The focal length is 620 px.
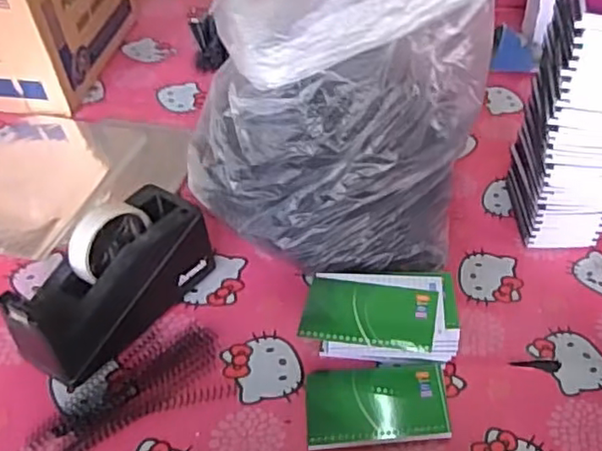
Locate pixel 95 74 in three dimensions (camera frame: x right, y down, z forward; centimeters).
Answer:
(-30.5, -22.3, 108.8)

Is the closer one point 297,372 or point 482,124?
point 297,372

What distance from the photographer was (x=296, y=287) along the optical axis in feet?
2.363

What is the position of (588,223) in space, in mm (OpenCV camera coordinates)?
(344, -4, 709)

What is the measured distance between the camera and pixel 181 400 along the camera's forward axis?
61.7 centimetres

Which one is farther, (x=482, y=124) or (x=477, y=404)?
(x=482, y=124)

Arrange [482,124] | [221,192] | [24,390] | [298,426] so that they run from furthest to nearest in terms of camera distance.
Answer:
1. [482,124]
2. [221,192]
3. [24,390]
4. [298,426]

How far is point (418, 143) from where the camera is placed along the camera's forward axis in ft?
2.255

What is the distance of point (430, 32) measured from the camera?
2.133 ft

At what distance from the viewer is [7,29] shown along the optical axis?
0.946 metres

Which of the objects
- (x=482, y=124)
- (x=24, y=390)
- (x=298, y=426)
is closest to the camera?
(x=298, y=426)

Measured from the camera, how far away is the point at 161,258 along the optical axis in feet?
2.198

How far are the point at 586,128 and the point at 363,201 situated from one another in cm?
24.4

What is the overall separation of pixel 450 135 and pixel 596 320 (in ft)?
0.880

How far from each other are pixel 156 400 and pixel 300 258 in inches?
8.08

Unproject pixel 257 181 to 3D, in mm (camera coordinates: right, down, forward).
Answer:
(-40, -42, 676)

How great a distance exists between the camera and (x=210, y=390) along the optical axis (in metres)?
0.625

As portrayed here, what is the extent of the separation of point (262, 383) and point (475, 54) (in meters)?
0.424

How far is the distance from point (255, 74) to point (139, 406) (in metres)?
0.338

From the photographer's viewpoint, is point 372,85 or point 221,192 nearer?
point 372,85

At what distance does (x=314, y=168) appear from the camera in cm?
65.2

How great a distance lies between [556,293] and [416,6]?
0.343m

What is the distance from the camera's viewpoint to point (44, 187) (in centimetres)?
102.7
